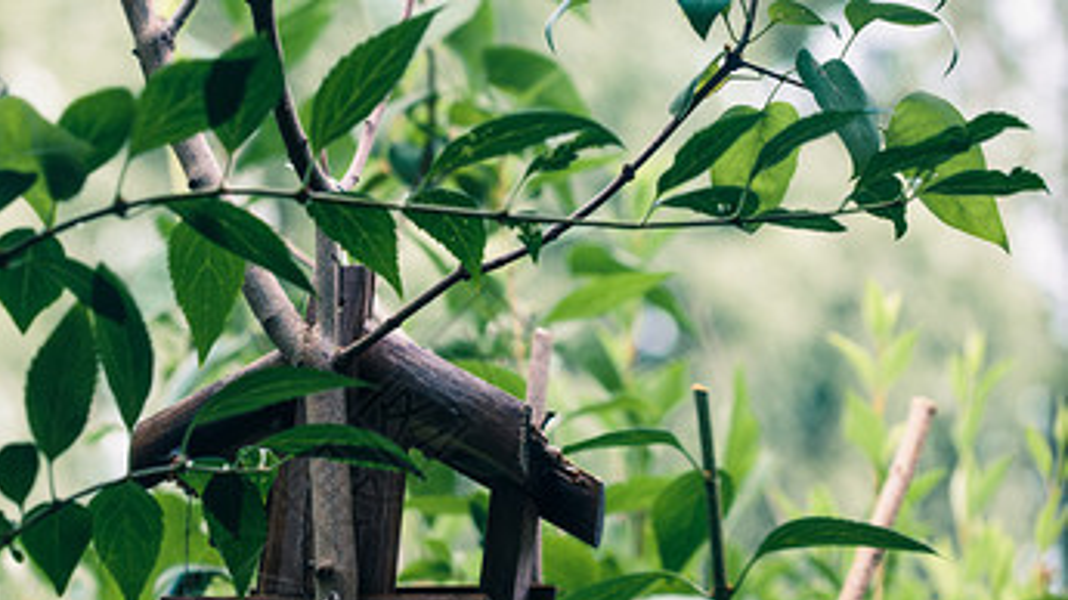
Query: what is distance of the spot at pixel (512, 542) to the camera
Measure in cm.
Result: 117.7 cm
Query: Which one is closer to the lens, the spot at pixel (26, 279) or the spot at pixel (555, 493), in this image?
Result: The spot at pixel (26, 279)
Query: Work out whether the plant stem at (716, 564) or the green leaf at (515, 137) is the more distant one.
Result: The plant stem
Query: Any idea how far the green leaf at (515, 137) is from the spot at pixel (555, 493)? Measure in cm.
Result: 25.7 cm
